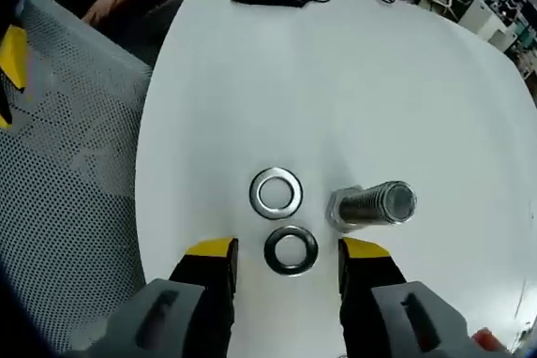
How wide should I open the fingers to get around the washer @ column 274, row 172?
(1) 3.6 centimetres
(2) 6.7 centimetres
Answer: 1
